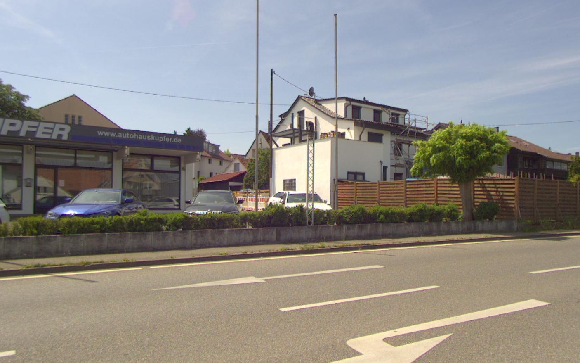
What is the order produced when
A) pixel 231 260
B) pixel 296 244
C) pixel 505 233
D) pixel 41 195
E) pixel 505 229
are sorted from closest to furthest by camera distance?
1. pixel 231 260
2. pixel 296 244
3. pixel 505 233
4. pixel 505 229
5. pixel 41 195

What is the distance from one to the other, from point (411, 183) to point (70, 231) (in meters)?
17.2

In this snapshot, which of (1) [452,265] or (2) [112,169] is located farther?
(2) [112,169]

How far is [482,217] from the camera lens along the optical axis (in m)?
16.7

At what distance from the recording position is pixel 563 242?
44.0ft

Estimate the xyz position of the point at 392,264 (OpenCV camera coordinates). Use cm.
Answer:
(213, 166, 862)

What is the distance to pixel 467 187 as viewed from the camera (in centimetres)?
1908

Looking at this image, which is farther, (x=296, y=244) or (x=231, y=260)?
(x=296, y=244)

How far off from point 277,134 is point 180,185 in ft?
52.2

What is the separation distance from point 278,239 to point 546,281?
255 inches

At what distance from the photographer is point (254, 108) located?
1221cm

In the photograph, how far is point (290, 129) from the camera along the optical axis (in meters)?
35.2

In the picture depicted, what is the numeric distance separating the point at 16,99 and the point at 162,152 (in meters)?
24.3

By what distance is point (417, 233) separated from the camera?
14.0 metres

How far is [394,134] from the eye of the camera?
37.4 m

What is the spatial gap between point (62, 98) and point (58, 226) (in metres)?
46.6

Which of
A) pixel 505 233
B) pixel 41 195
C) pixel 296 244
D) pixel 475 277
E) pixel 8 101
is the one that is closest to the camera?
pixel 475 277

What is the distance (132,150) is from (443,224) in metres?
15.6

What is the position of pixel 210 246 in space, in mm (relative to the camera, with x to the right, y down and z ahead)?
(-1951, 1523, 9783)

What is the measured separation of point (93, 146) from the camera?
1782cm

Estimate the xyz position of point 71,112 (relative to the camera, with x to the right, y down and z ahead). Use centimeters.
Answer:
(-2699, -818, 4897)

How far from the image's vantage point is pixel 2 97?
37.7 meters

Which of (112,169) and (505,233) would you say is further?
(112,169)
